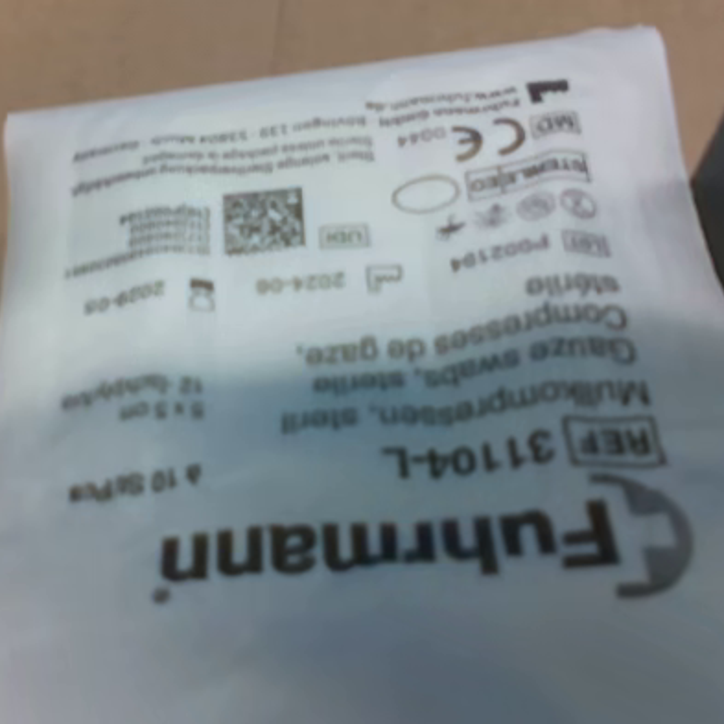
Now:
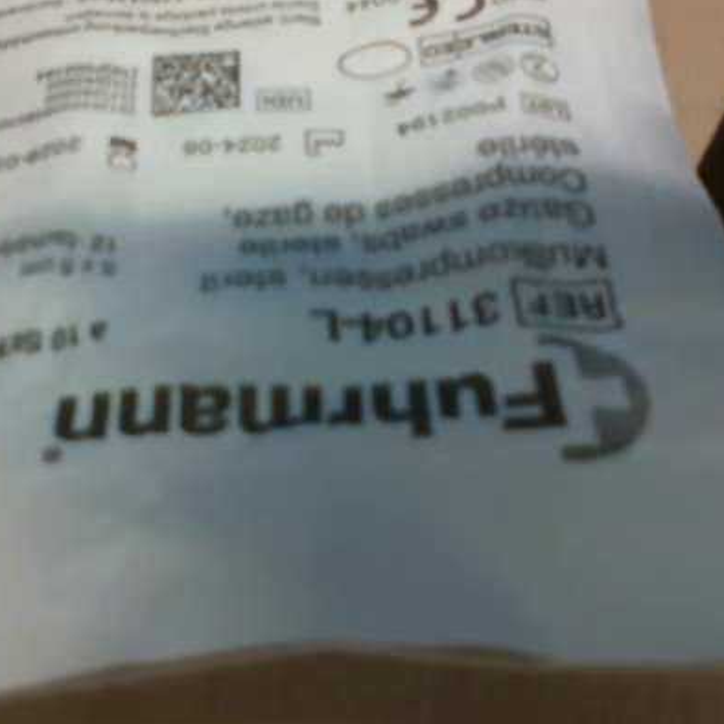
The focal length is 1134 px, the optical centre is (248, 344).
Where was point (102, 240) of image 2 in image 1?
[189, 382]
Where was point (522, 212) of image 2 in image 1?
[569, 351]
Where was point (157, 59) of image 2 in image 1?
[227, 198]
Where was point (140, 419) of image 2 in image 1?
[237, 559]
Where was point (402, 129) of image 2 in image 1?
[455, 265]
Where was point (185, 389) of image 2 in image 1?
[274, 530]
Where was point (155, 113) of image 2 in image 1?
[228, 252]
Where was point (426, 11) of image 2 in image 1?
[471, 146]
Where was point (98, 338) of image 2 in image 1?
[194, 480]
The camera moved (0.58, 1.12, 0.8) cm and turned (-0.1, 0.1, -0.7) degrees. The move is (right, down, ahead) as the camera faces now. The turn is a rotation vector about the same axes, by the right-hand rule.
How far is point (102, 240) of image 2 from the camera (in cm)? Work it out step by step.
Match in image 1: (189, 382)
Lens distortion: small
With the camera's turn undone = (189, 382) rotated by (0.1, -0.1, 0.7) degrees = (187, 379)
Parallax in y = 379 − 240 = 139 px
Pixels from centre = 379 − 344 = 35 px
Depth = (focal length × move down − pixels from centre × move ahead) / parallax = (1134 × 1.12 − 35 × 0.8) / 139 = (1270.08 − 28) / 139 = 1242.08 / 139 = 8.9 cm
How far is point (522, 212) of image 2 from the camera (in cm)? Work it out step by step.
Match in image 1: (569, 351)
Lens distortion: small
With the camera's turn undone = (569, 351) rotated by (0.1, -0.1, 0.7) degrees = (567, 353)
Parallax in y = 353 − 212 = 141 px
Pixels from centre = 353 − 344 = 9 px
Depth = (focal length × move down − pixels from centre × move ahead) / parallax = (1134 × 1.12 − 9 × 0.8) / 141 = (1270.08 − 7.2) / 141 = 1262.88 / 141 = 9.0 cm
